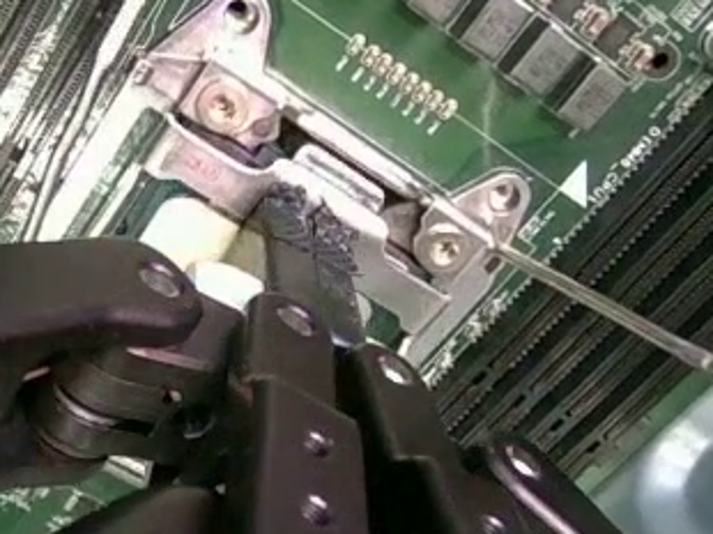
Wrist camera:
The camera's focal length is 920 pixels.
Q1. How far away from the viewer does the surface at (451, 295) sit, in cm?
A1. 17.2cm

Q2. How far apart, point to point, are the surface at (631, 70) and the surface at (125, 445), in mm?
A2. 104mm

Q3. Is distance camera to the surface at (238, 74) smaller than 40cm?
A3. Yes

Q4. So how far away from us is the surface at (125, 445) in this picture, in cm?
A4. 10.6cm

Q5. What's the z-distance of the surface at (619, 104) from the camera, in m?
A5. 0.163m

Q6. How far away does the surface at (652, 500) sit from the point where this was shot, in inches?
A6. 7.6in

